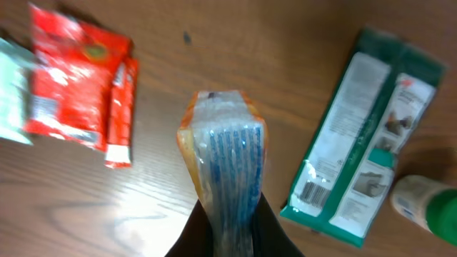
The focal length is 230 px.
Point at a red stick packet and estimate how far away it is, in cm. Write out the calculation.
Pixel: (118, 160)
Edge pixels: (117, 167), (125, 59)
Apparent span = √((125 − 117)² + (167 − 59)²) = 108 px
Real span ≈ 15.1 cm
Distance = focal length × real span ÷ apparent span = 230 × 15.1 ÷ 108 = 32.2 cm
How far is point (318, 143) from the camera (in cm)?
33.5
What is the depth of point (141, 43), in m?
0.32
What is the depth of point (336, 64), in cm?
33.4
